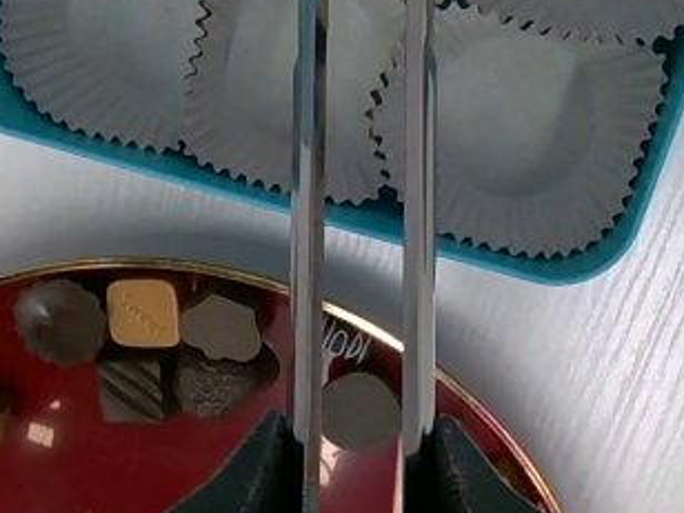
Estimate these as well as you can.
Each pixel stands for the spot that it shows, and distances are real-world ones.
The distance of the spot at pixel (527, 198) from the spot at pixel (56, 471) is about 19.6 cm.
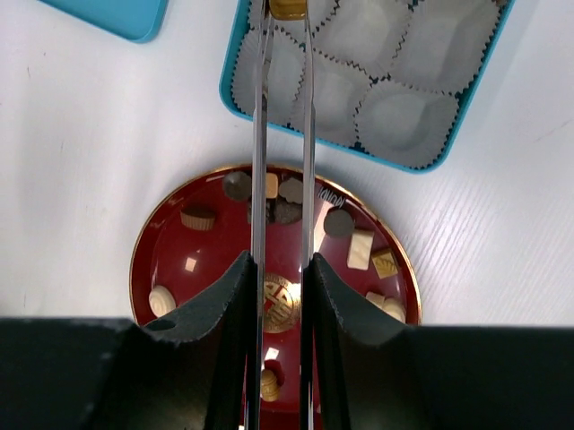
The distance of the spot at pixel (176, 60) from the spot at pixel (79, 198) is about 19.1 cm.
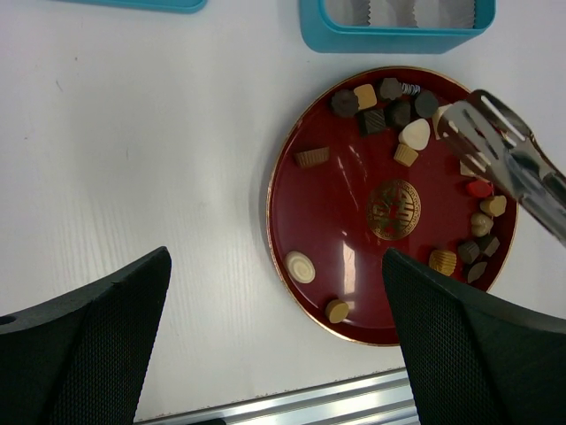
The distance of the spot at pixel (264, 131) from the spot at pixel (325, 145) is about 6.5 cm.
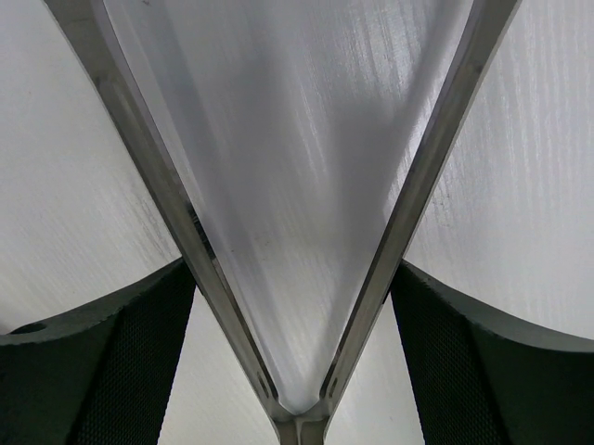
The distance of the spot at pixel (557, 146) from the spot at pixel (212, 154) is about 12.7 cm.
